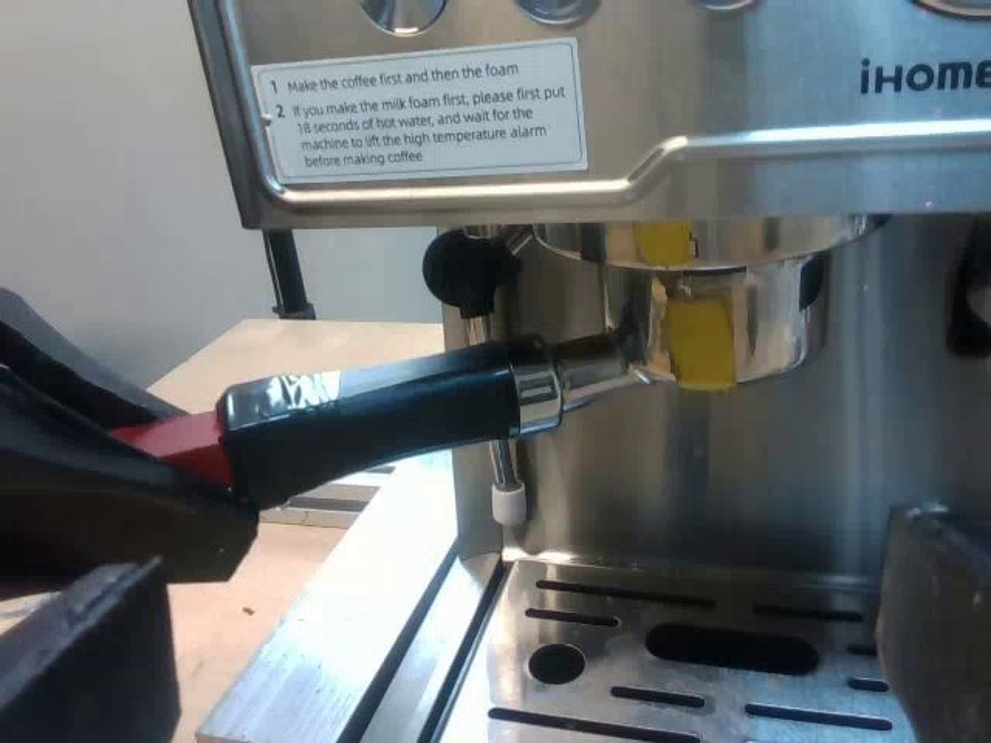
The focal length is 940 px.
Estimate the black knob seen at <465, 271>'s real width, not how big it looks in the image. 1.1 inches.
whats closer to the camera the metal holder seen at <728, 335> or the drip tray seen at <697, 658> The metal holder.
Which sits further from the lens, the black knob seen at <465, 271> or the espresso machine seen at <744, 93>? The black knob.
